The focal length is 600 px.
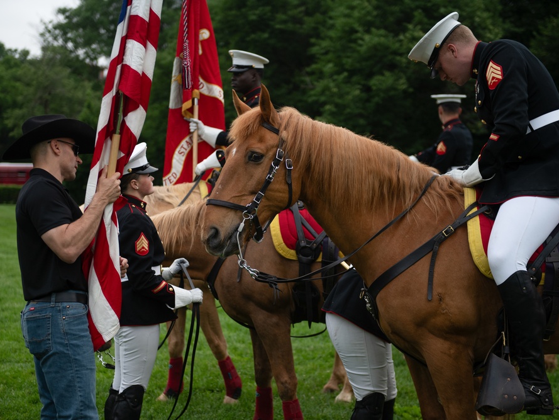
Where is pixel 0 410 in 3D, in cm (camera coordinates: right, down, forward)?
(-279, 201, 592)

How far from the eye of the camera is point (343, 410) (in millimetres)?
6271

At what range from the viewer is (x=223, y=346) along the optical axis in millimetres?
6708

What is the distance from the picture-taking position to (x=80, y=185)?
30.3m

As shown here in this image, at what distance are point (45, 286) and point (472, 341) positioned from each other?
246 cm

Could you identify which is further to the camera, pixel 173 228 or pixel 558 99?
pixel 173 228

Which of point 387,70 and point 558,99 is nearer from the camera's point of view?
point 558,99

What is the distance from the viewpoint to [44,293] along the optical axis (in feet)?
10.7

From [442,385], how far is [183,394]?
4130 mm

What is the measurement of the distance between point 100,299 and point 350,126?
1490cm

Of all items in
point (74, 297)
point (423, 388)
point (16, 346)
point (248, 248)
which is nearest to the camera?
point (74, 297)

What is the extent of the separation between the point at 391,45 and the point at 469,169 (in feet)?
46.3

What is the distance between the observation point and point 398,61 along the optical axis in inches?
669

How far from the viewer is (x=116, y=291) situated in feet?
11.3

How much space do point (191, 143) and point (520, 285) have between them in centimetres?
508

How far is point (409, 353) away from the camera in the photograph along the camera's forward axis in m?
3.74

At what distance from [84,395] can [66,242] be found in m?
0.87

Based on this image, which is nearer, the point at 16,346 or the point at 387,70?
the point at 16,346

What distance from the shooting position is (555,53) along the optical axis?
52.2 ft

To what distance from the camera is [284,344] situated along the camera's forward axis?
16.6 ft

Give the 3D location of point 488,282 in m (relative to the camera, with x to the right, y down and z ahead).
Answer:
(1.22, 0.42, 3.51)

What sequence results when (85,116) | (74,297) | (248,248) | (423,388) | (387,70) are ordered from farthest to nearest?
(85,116) → (387,70) → (248,248) → (423,388) → (74,297)

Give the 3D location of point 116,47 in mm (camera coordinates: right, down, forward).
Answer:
(-966, -958, 3510)
